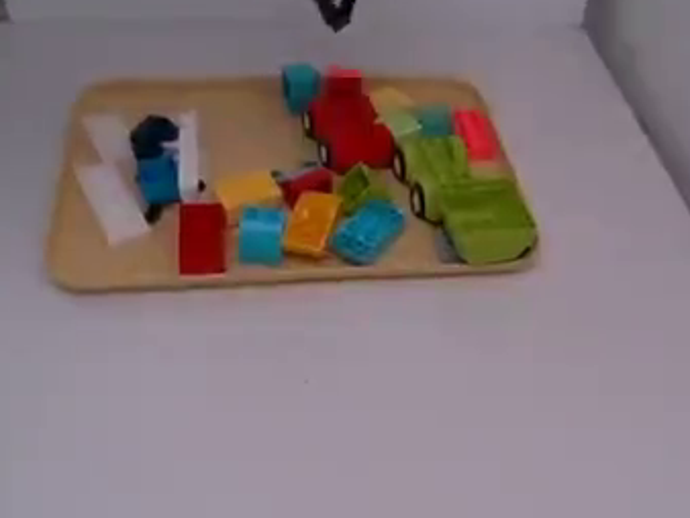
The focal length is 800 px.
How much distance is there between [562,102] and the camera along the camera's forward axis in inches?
31.76

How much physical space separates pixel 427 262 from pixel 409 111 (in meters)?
0.181

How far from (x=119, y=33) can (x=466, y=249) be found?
0.467 m

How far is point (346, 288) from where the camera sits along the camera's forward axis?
0.604m

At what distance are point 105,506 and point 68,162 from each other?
1.062 feet

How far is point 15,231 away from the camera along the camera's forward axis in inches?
24.94

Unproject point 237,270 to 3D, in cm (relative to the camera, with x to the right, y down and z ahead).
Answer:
(-7.9, 0.9, 60.6)

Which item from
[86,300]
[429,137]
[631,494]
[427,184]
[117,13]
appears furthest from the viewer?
[117,13]

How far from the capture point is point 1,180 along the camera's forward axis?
0.677 meters

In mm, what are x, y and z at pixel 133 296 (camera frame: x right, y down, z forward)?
(-151, 28, 589)

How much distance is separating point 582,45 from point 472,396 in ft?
1.704

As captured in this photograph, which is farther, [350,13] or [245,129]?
[245,129]

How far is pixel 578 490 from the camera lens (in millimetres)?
487

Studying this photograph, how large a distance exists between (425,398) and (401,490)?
0.073 meters

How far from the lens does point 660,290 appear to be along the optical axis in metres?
0.620

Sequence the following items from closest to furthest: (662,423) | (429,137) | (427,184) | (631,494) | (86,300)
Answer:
(631,494) < (662,423) < (86,300) < (427,184) < (429,137)

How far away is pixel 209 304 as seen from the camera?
58.7 cm

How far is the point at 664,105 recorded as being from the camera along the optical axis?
0.774m

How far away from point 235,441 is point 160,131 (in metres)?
0.292

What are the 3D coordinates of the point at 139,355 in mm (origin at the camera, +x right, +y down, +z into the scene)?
(-138, 66, 550)

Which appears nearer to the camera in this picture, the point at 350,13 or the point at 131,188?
the point at 350,13

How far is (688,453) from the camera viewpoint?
1.670 ft

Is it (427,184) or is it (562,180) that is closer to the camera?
(427,184)
